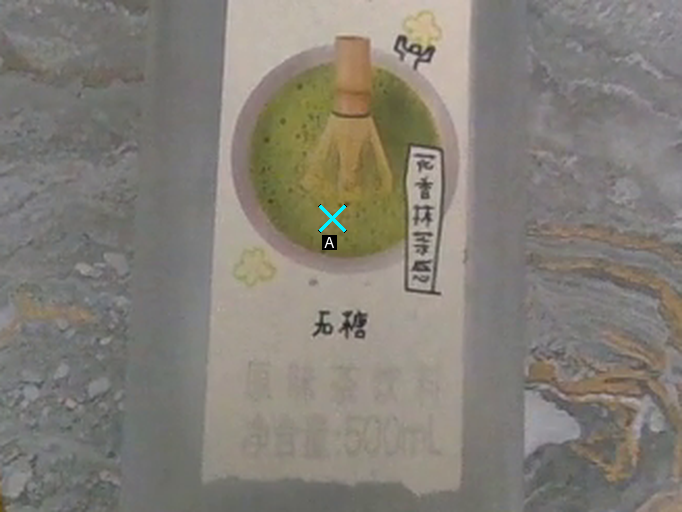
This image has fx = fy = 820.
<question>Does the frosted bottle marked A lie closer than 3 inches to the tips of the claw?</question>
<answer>Yes</answer>
